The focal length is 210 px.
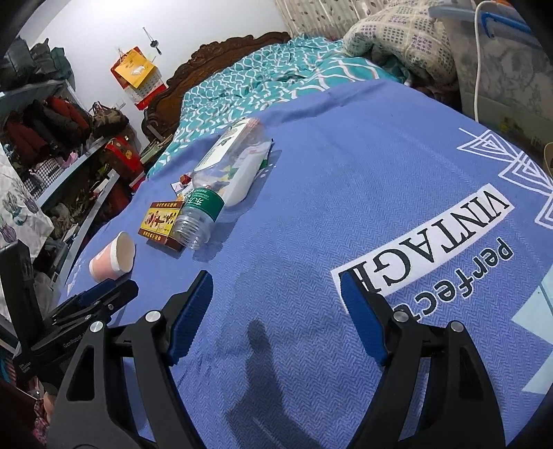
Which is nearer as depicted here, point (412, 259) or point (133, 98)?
point (412, 259)

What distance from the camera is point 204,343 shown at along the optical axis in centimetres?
13.6

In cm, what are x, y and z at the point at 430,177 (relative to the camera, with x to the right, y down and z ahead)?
(13.7, -4.0, 14.9)

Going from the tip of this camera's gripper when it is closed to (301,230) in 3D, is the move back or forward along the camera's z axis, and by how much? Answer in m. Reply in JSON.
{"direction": "forward", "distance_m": 0.048}

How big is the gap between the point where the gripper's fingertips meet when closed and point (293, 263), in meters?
0.030

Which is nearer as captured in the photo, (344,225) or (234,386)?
(234,386)

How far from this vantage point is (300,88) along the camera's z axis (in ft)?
1.591

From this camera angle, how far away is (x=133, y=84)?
1.343 metres

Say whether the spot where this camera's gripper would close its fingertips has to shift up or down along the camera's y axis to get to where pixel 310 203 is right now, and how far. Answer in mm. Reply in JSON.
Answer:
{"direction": "up", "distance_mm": 53}

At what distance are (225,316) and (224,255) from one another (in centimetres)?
6.5

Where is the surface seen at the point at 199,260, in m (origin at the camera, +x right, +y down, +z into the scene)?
(-0.079, 0.040, 0.208)

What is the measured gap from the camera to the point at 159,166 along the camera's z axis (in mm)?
587

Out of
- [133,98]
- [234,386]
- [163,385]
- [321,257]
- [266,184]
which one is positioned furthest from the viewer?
[133,98]

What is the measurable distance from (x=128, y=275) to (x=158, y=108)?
80.47 inches

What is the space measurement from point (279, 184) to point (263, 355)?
0.590 feet

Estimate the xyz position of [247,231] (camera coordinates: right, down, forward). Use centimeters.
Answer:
(-2.8, 1.0, 20.6)

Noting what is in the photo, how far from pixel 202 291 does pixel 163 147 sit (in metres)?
1.912

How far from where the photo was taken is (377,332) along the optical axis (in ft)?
0.217

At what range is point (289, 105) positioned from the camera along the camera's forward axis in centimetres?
40.7

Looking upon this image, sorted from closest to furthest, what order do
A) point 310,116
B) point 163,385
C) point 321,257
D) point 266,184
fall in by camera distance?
point 163,385
point 321,257
point 266,184
point 310,116

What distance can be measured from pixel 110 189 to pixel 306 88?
1.691 m

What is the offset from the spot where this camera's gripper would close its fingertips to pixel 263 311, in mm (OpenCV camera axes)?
(-10, 26, 9)

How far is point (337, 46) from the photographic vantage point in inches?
39.79

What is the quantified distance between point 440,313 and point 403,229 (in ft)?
0.216

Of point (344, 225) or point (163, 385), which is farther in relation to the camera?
point (344, 225)

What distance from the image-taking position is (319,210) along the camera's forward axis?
7.23 inches

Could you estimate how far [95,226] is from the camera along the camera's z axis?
115.9cm
